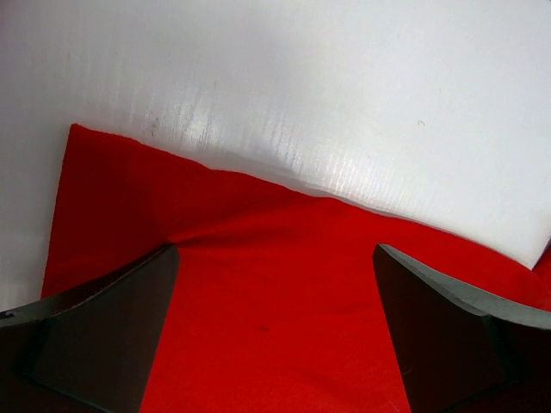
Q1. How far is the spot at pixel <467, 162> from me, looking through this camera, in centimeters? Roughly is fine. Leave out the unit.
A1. 21

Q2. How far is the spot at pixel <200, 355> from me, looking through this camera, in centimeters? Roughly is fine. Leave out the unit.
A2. 19

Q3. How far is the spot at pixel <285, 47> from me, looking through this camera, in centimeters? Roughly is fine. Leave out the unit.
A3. 14

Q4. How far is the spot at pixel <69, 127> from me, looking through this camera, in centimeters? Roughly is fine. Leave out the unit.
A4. 12

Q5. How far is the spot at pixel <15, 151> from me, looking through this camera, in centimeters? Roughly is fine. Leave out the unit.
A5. 12

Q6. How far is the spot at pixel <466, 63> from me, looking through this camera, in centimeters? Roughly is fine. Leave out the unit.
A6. 18

